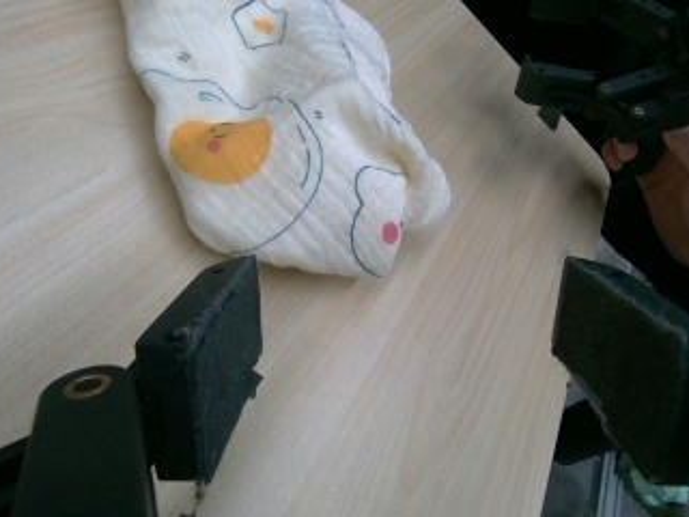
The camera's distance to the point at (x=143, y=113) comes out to 19 cm.
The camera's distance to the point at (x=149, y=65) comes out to 17 cm.
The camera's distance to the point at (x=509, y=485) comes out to 20 cm.
